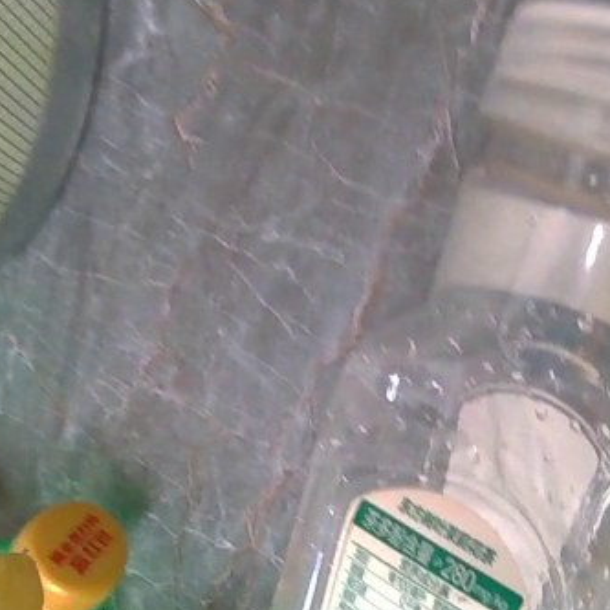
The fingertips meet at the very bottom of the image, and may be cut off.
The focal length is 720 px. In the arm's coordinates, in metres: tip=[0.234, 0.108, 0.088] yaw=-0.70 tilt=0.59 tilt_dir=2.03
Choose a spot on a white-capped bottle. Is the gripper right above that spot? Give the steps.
White-capped bottle: at (508, 493)
Spot straight below the gripper: (433, 531)
Gap right in the picture: about 0.010 m
Gap up in the picture: about 0.007 m
Picture right, in the arm's axes = (cos(yaw), sin(yaw)) = (cos(-0.70), sin(-0.70)) = (0.765, -0.644)
Picture up, in the arm's axes = (-sin(yaw), cos(yaw)) = (0.644, 0.765)
Move = gap right * picture right + gap up * picture up = 0.010 * (0.765, -0.644) + 0.007 * (0.644, 0.765) = (0.012, -0.001) m
New position = tip + move = (0.234, 0.108) + (0.012, -0.001) = (0.246, 0.107) m
Length of the move = sqrt(0.012^2 + (-0.001)^2) = 0.012 m
Lined up (within 0.02 m)? 0.012 < 0.02, so yes
